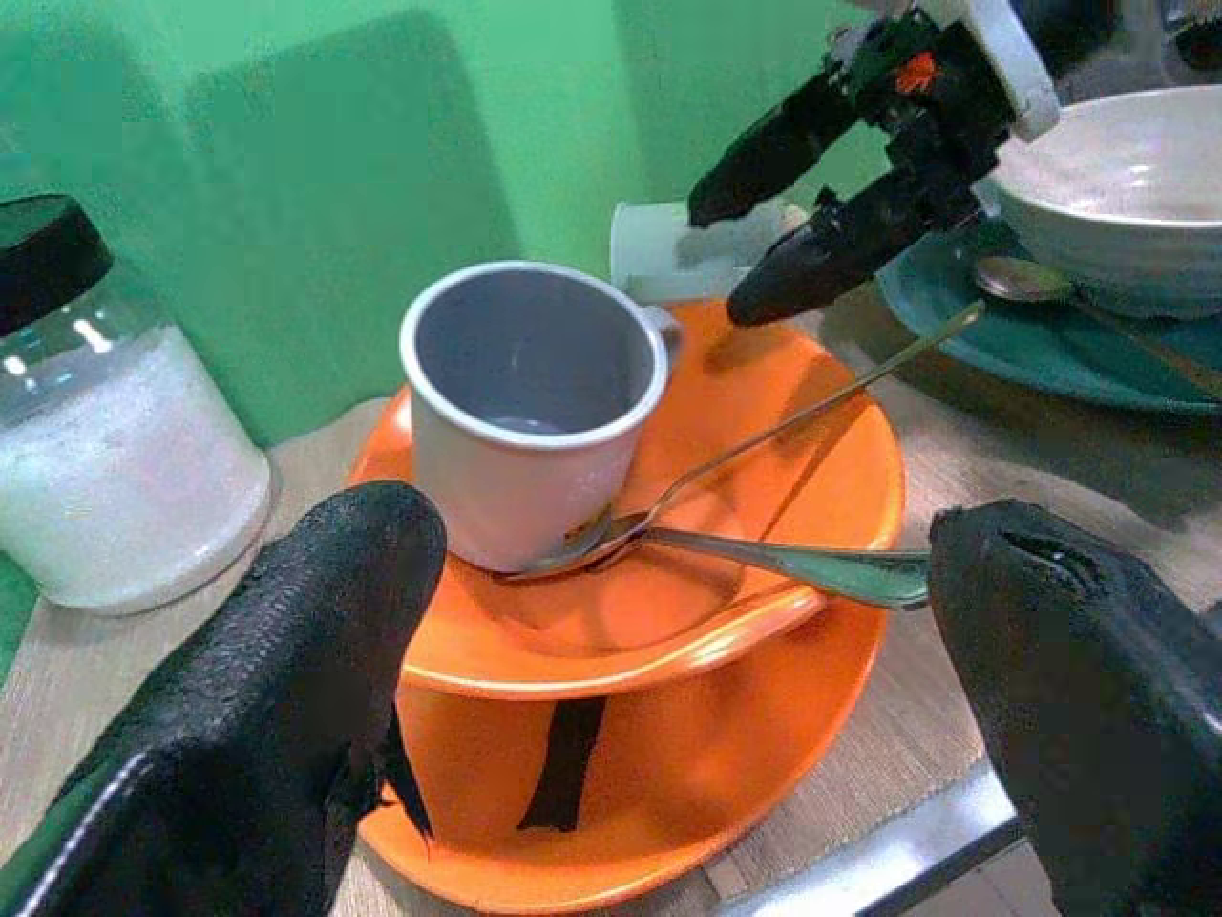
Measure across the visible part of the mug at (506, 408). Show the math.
Actual span ≈ 7.8 cm
Endpoints: (401, 359), (631, 467)
Span in pixels = √((631 − 401)² + (467 − 359)²) = 254 px
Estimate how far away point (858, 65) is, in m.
0.237
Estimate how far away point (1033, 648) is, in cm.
7.7
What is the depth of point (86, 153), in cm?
32.2
